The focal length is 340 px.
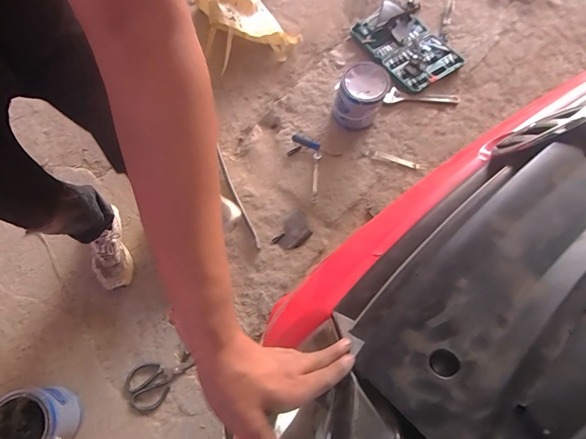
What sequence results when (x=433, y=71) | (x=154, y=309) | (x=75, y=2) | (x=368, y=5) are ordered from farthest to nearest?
(x=368, y=5)
(x=433, y=71)
(x=154, y=309)
(x=75, y=2)

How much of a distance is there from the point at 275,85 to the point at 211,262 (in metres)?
1.30

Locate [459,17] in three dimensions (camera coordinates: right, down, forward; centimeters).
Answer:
(70.0, -86.1, 166.5)

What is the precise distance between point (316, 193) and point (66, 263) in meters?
0.83

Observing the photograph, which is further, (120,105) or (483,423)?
(483,423)

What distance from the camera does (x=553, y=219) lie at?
429 millimetres

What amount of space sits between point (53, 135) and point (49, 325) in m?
0.68

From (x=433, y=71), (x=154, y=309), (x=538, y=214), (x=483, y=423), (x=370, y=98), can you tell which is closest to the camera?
(x=483, y=423)

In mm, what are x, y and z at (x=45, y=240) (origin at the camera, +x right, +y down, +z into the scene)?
(-783, 68, 996)

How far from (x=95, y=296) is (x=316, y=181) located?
2.595 feet

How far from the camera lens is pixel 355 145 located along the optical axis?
1.31 metres

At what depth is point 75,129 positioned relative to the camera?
114.5 centimetres

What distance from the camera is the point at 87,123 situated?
23.07 inches

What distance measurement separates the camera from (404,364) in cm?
33.6

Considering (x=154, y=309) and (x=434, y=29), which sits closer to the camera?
(x=154, y=309)

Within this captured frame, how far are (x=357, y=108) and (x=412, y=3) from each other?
76.4 cm

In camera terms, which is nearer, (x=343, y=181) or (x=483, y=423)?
(x=483, y=423)

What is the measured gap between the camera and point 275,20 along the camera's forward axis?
4.860 feet

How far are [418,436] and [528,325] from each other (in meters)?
0.15

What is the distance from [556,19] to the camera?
1.82 m

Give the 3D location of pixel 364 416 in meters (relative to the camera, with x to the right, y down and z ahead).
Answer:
(0.066, 0.186, 0.316)

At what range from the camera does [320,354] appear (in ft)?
1.10

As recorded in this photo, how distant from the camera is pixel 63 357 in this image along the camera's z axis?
854 millimetres
